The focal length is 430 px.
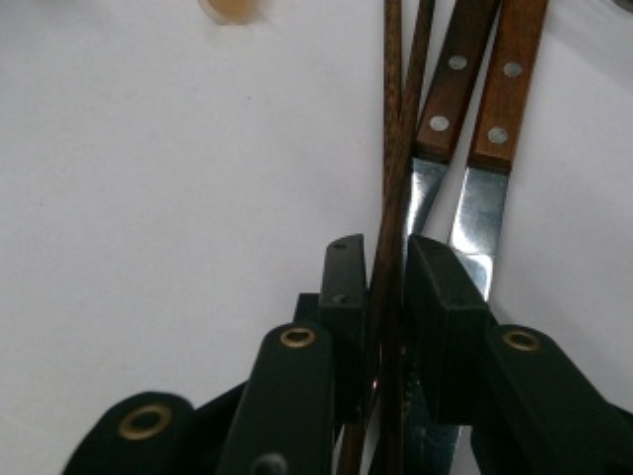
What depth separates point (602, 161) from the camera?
0.424 feet

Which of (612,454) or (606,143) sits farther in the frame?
(606,143)

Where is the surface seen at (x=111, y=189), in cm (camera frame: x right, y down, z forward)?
(-6.9, -1.7, 15.0)

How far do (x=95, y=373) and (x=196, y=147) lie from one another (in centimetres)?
7.8

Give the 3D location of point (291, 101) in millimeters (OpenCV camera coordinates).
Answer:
(-9, -49, 156)

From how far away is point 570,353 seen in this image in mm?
107

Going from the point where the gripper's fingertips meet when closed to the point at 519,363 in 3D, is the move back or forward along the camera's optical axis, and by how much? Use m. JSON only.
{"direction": "back", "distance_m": 0.052}

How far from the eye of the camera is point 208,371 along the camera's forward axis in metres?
0.118

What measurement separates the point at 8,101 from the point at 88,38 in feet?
0.134

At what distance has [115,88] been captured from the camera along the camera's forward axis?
171mm

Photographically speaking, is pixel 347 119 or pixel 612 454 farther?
pixel 347 119

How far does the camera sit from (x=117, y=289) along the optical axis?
0.436 ft

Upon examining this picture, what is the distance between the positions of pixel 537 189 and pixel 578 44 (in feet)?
0.216

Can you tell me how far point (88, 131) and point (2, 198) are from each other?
3.6cm

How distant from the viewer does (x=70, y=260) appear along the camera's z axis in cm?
14.0

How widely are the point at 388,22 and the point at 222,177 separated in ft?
0.284

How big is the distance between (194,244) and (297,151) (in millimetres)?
45

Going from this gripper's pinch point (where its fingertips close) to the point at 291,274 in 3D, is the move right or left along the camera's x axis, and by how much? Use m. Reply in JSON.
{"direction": "left", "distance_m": 0.023}

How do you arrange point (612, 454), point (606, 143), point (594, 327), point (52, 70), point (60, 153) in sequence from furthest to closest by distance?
point (52, 70)
point (60, 153)
point (606, 143)
point (594, 327)
point (612, 454)

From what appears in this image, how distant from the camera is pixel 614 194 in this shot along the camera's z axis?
0.124 meters

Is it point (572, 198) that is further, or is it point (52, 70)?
point (52, 70)

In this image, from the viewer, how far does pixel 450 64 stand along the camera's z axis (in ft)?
0.463

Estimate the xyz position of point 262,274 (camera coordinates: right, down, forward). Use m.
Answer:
(-0.016, 0.011, 0.128)

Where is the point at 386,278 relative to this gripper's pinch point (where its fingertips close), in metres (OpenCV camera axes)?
(0.000, 0.002, -0.018)

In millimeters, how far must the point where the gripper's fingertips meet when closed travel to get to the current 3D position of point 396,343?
30

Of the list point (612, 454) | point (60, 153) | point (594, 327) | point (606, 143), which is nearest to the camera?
point (612, 454)

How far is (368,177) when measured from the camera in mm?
137
